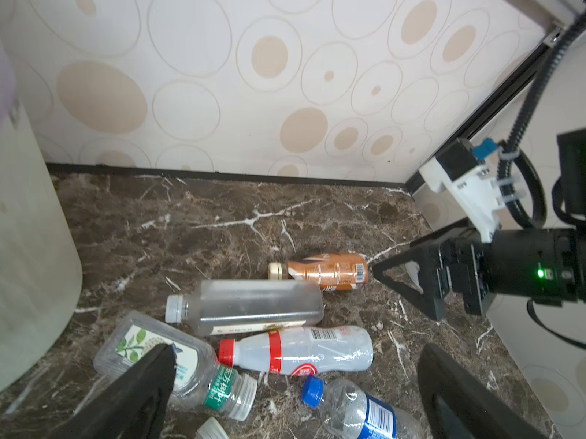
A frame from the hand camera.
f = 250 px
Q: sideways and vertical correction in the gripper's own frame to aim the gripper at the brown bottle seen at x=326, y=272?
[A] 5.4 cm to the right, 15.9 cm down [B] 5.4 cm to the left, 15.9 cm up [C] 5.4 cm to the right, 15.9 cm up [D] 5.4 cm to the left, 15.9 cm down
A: [A]
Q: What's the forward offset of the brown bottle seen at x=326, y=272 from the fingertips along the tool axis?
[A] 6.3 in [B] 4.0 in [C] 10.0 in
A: [C]
